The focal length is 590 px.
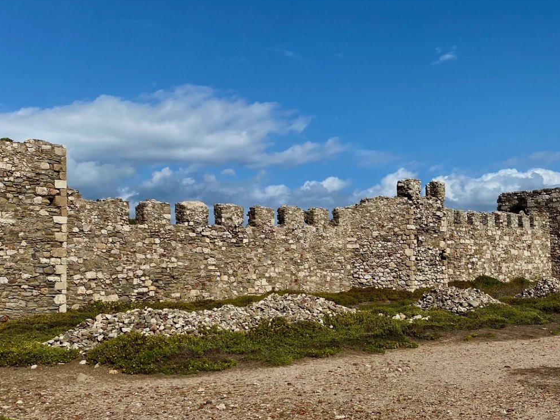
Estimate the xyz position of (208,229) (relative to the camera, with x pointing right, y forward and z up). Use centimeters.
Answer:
(-279, 2331, -77)

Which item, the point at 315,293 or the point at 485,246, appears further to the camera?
the point at 485,246

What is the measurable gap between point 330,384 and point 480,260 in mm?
21889

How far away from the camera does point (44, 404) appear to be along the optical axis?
400 inches

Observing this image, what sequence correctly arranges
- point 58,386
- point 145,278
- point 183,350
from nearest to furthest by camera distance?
point 58,386, point 183,350, point 145,278

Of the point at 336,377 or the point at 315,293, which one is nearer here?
the point at 336,377

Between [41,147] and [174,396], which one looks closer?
[174,396]

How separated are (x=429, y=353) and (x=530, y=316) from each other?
7.00m

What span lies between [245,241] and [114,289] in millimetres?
5613

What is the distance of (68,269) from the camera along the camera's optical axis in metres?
20.1

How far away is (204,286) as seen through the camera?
907 inches

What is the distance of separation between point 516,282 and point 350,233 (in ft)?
32.5

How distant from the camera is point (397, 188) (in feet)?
94.9

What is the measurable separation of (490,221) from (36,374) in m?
25.9

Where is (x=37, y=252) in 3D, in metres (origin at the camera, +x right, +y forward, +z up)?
(-7.35, 18.43, -1.32)

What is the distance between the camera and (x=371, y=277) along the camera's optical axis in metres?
27.8

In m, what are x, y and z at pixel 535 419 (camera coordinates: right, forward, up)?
(3.96, 8.70, -3.25)

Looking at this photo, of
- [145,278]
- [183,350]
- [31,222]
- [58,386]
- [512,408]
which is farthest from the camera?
[145,278]

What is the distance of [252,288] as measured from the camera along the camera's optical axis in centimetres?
2425

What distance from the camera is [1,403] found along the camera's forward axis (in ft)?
33.8

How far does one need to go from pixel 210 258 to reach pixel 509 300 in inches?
497

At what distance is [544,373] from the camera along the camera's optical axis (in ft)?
39.2

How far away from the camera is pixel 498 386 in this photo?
1096cm
